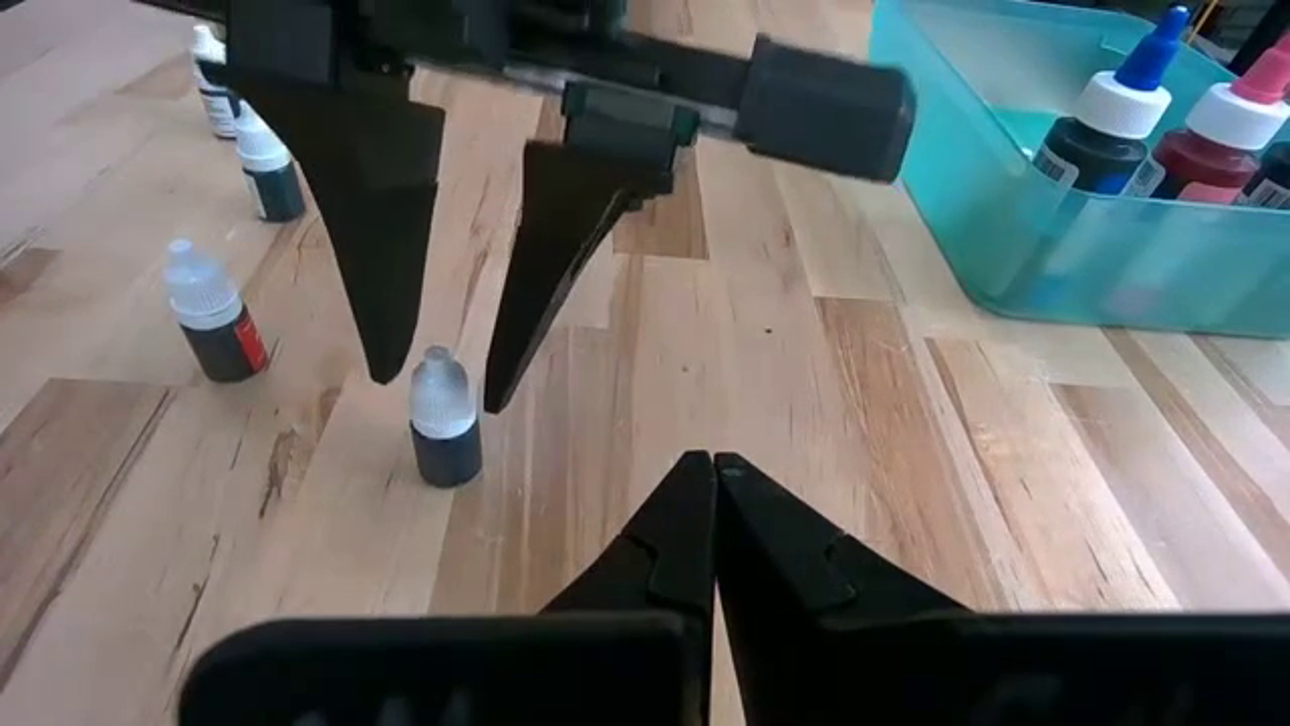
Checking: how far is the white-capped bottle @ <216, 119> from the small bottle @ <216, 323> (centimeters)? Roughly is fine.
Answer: 17 cm
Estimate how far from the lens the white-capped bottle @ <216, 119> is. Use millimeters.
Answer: 309 mm
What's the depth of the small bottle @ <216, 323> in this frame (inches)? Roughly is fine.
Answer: 8 in
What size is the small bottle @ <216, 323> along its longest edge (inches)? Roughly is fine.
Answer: 2 in
